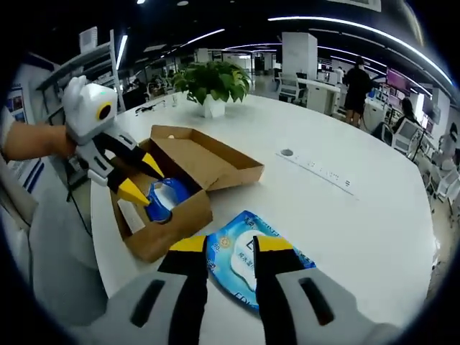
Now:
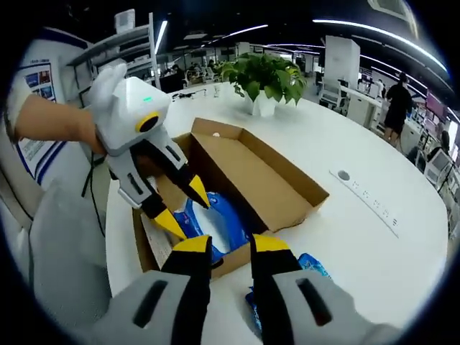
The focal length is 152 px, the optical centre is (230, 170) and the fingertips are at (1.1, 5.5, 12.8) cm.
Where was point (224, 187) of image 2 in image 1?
[176, 172]
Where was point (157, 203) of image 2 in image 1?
[119, 174]
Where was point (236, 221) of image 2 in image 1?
[185, 191]
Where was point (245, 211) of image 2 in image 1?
[190, 183]
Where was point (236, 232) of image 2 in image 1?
[184, 197]
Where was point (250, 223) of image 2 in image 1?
[194, 190]
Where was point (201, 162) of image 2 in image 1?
[159, 158]
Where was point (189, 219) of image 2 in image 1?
[153, 199]
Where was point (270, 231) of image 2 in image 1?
[203, 189]
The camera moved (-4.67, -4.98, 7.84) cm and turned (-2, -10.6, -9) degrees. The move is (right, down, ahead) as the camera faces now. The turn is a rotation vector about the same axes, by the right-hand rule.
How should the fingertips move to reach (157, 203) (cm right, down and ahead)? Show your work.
Match in image 1: (119, 174)
Lens distortion: too large to triangulate
Depth: about 15.3 cm
Right of the camera: about -8.2 cm
Down from the camera: about 3.7 cm
Offset = (right, down, depth) - fingertips = (-8.2, 3.7, 15.3) - (1.1, 5.5, 12.8) = (-9.3, -1.8, 2.5) cm
Between the fingers? no
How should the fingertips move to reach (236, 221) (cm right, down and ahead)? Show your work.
Match in image 1: (185, 191)
Lens distortion: small
Without the rotation = (185, 191) rotated by (2, 10.6, 9) degrees = (212, 180)
Parallax in y = 180 - 221 = -41 px
Pixels from centre = 180 - 170 = 10 px
Depth = (focal length * move down - pixels from centre * move ahead) / parallax = (152 * (-4.98) - 10 * 7.84) / (-41) = (-756.96 - 78.4) / (-41) = -835.36 / (-41) = 20.4 cm
Right of the camera: about 0.9 cm
Down from the camera: about 7.2 cm
Offset = (right, down, depth) - fingertips = (0.9, 7.2, 20.4) - (1.1, 5.5, 12.8) = (-0.2, 1.7, 7.6) cm
Between the fingers? no
